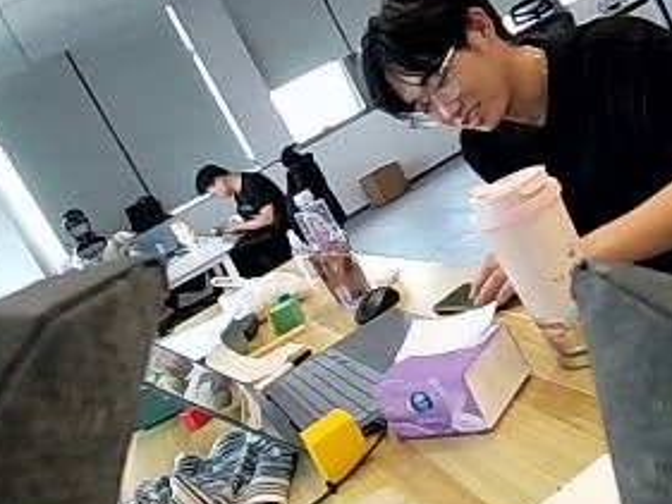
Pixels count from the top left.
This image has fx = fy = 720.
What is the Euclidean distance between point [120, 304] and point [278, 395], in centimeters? A straight line from point [120, 304] to point [278, 395] would be 89.5 cm long.
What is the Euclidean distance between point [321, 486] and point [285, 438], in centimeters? A straight line from point [321, 486] to point [285, 438] would be 12.6 cm long.
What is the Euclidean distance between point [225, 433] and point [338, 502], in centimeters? A straight line from point [225, 433] to point [338, 502] would be 25.6 cm long.
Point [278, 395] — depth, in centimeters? Point [278, 395] is at a depth of 96.3 cm.
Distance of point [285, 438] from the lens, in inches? The camera is separated from point [285, 438] by 32.4 in.
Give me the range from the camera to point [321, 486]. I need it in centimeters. Looking through the camera, point [321, 486] is about 70.4 cm away.
